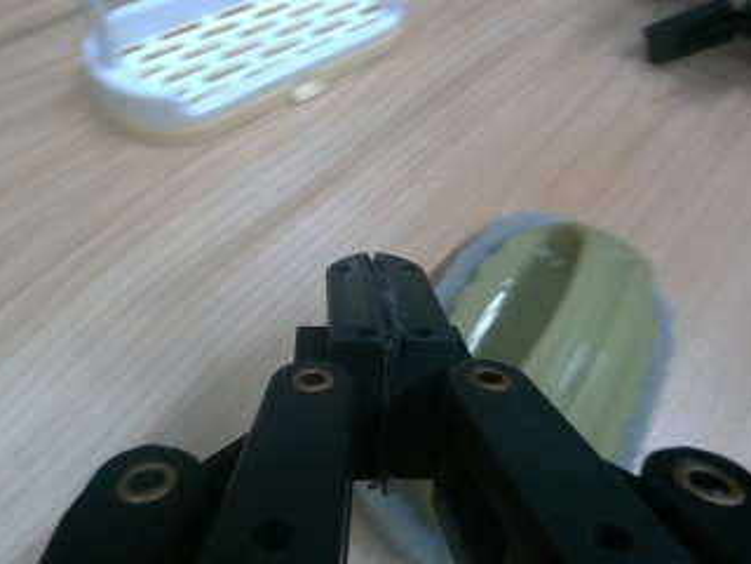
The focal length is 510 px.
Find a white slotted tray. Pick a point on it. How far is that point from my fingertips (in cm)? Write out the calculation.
Where the fingertips would meet: pixel (367, 316), depth ≈ 11.4 cm
White slotted tray: pixel (193, 64), depth ≈ 22.9 cm
Forward = object depth - fingertip depth = 22.9 - 11.4 = 11.5 cm
Right of the fingertips ≈ -6.8 cm
Down from the fingertips ≈ -10.6 cm
Distance = √(forward² + right² + down²) = √(11.5² + (-6.8)² + (-10.6)²) = 17.1 cm
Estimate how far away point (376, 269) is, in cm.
11.5
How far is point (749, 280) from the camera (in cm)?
21.7
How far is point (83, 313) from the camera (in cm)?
17.8
